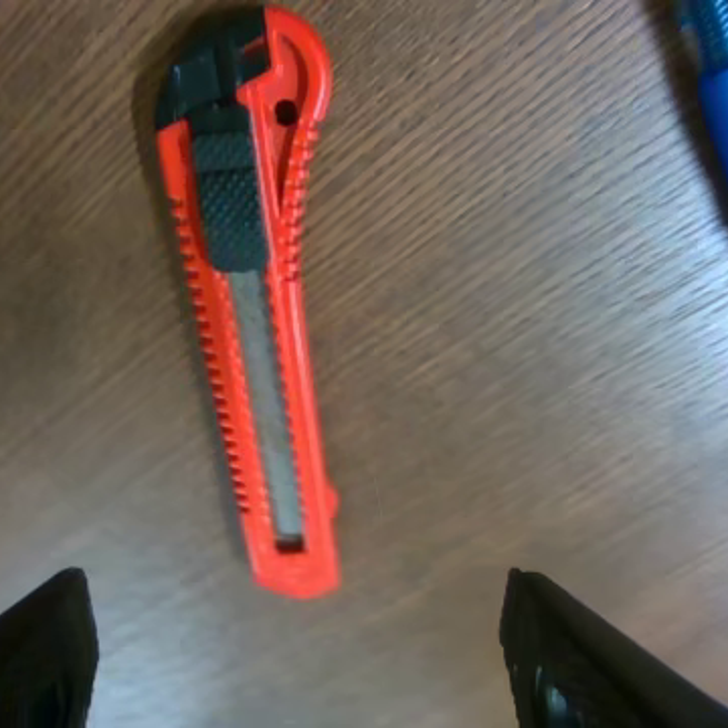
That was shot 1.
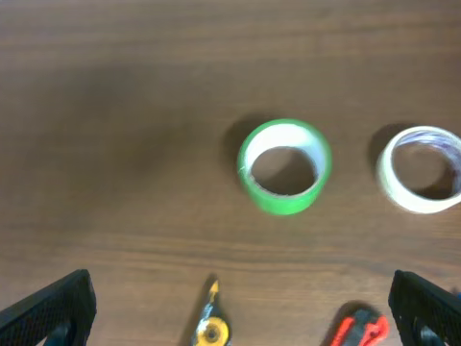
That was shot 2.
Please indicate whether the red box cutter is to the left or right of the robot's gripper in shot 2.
right
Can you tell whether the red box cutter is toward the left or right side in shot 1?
left
